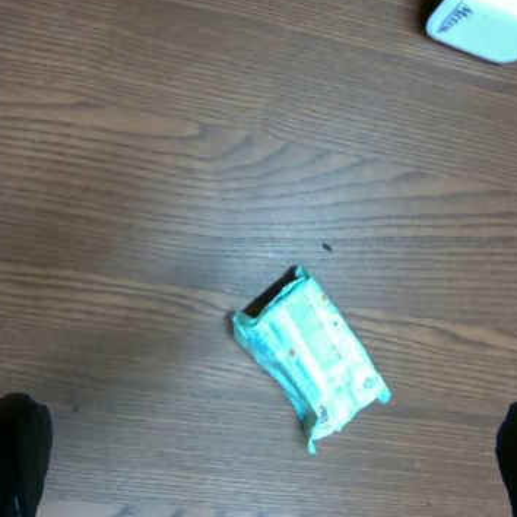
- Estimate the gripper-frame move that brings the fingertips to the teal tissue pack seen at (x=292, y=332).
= right: 15 mm / down: 124 mm / forward: 208 mm
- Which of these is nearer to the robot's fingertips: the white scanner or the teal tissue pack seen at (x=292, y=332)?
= teal tissue pack
